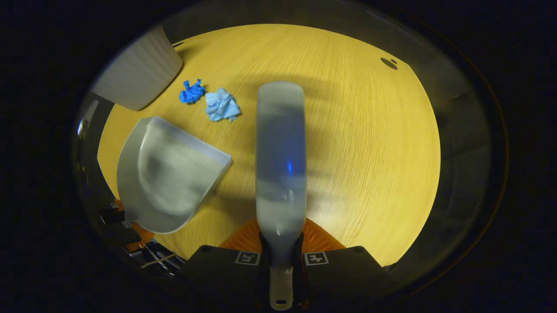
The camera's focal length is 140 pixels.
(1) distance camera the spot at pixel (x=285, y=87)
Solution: I'd say 9.2 centimetres.
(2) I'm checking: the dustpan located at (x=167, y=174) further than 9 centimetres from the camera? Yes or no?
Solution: Yes.
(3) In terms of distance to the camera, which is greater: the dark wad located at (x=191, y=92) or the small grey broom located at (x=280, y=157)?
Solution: The dark wad is further away.
